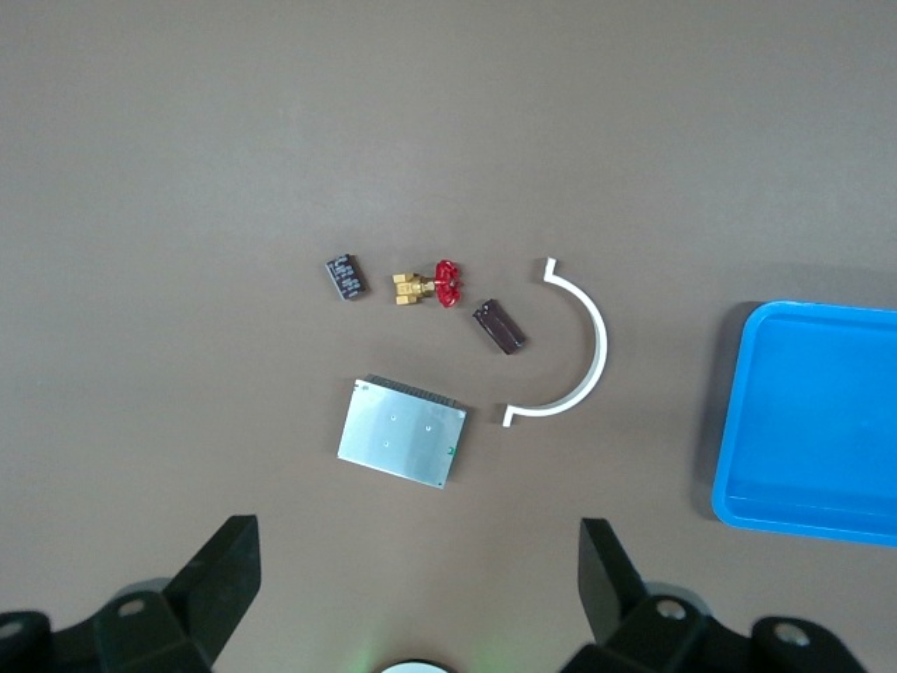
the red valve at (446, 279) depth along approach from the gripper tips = 17.1 inches
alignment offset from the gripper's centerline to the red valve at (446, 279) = right by 0.1 inches and up by 3.6 inches
